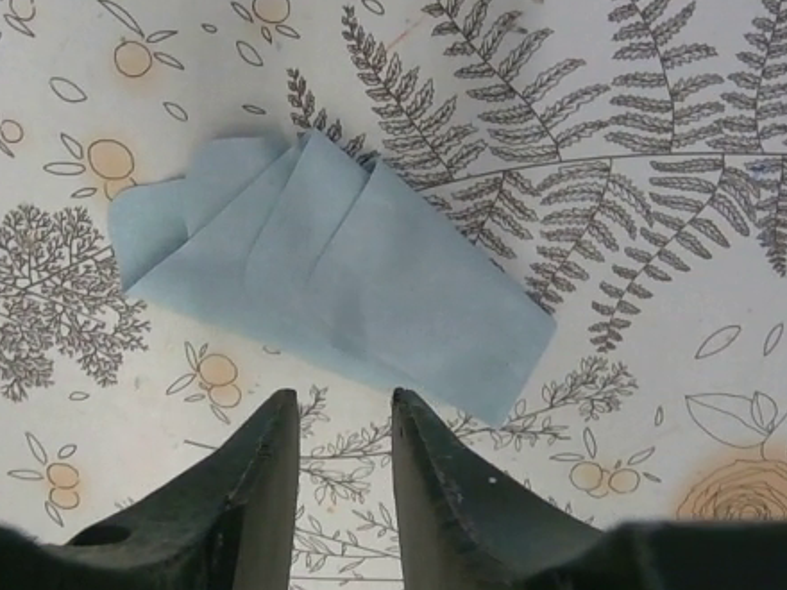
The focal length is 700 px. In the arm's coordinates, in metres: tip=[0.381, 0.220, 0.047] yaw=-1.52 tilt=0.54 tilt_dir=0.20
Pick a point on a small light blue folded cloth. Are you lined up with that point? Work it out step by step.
Small light blue folded cloth: pixel (324, 269)
Spot straight below the gripper: (353, 350)
Error right in the image ≈ -0.007 m
Error up in the image ≈ 0.022 m
Image right, in the arm's axes = (cos(yaw), sin(yaw)) = (cos(-1.52), sin(-1.52)) = (0.051, -0.999)
Image up, in the arm's axes = (-sin(yaw), cos(yaw)) = (0.999, 0.051)
Move = error right × image right + error up × image up = -0.007 × (0.051, -0.999) + 0.022 × (0.999, 0.051) = (0.022, 0.008) m
Goal = tip + move = (0.381, 0.220) + (0.022, 0.008) = (0.403, 0.228) m
Length of the move = √(0.022² + 0.008²) = 0.023 m
Lined up (within 0.02 m)? 0.023 ≥ 0.02, so no
